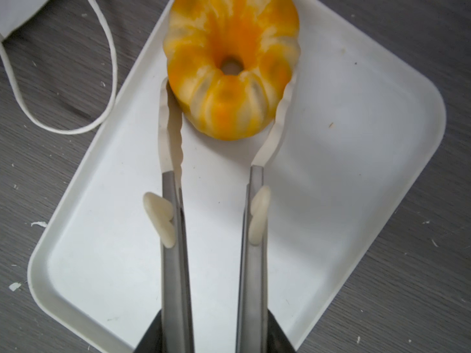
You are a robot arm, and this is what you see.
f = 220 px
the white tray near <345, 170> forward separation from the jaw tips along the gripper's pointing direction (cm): 10.2
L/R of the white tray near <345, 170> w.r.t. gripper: right
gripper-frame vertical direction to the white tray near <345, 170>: up
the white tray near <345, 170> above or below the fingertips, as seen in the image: above
